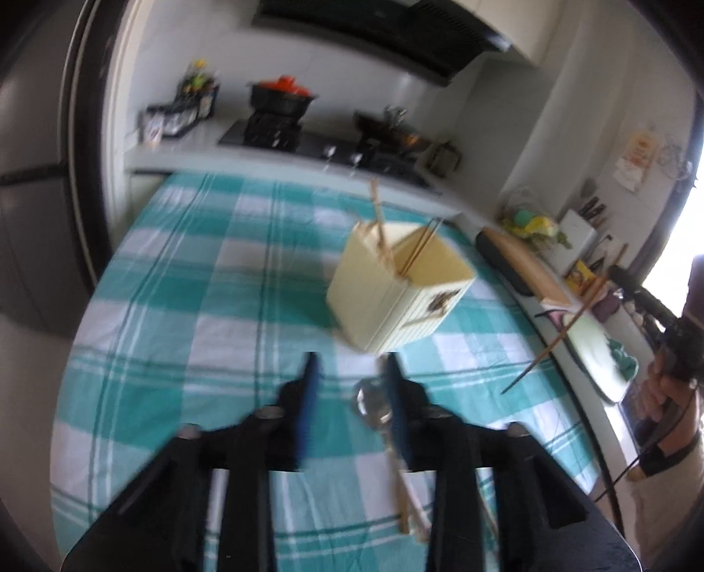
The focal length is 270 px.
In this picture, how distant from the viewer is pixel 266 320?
339mm

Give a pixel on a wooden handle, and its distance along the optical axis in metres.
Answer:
(403,502), 0.219 metres

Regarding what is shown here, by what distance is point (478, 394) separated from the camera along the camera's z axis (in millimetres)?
365

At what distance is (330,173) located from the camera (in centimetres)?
66.9

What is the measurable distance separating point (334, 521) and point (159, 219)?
1.745 feet

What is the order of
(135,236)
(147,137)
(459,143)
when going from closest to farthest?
(135,236)
(147,137)
(459,143)

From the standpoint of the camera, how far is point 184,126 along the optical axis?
0.62 metres

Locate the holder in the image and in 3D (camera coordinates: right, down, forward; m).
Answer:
(396, 286), at (0.049, -0.005, 0.285)

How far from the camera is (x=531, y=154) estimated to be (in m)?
0.81

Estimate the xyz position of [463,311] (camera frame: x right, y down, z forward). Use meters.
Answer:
(0.229, 0.039, 0.514)

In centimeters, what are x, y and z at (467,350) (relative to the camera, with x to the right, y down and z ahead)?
(20.1, 10.1, 43.0)

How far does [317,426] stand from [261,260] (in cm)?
26.9

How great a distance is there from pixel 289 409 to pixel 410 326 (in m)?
0.29

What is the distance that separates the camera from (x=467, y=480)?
1.86 inches

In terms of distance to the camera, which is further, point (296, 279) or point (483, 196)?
point (483, 196)

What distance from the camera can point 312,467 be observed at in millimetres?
225

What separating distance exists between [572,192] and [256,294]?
116.2 cm

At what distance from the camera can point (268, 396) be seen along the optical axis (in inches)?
10.53

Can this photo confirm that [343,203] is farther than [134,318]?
Yes
